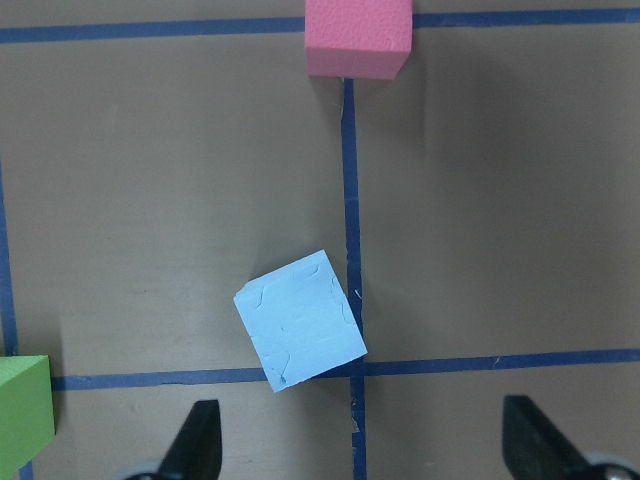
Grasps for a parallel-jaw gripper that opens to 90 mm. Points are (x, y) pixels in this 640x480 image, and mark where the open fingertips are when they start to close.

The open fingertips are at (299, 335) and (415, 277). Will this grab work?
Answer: No

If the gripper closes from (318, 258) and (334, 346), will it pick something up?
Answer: No

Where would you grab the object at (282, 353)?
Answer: [[243, 337], [361, 288]]

